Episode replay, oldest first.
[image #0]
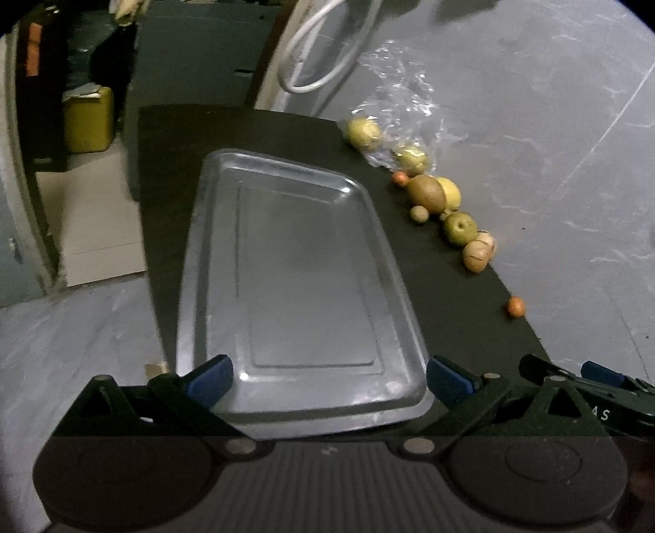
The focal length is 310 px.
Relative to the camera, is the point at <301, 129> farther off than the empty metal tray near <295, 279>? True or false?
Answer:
true
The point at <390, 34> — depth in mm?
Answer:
491mm
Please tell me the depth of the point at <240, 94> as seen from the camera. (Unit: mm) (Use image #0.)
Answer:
947mm
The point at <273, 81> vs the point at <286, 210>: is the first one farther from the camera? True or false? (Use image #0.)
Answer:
true
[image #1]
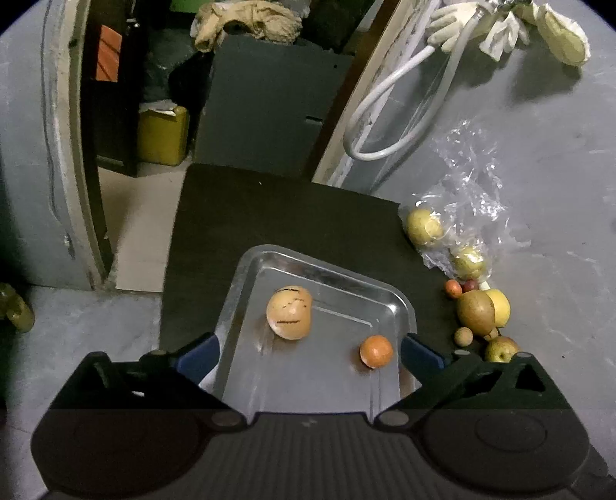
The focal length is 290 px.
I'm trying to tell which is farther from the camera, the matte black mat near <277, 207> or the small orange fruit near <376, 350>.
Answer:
the matte black mat
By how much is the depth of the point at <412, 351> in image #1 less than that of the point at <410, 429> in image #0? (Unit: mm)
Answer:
101mm
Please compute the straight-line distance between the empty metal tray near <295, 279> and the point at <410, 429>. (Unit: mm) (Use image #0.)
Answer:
164mm
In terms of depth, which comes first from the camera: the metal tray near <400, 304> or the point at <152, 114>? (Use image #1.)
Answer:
the metal tray near <400, 304>
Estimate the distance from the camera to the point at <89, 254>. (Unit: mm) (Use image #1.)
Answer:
744mm
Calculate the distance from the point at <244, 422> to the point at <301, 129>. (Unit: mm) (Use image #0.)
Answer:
440mm
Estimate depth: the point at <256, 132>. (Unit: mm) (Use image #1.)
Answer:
967mm
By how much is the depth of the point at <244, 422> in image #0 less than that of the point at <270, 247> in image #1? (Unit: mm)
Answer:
130mm
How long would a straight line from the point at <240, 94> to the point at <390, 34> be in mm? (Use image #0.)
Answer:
676mm
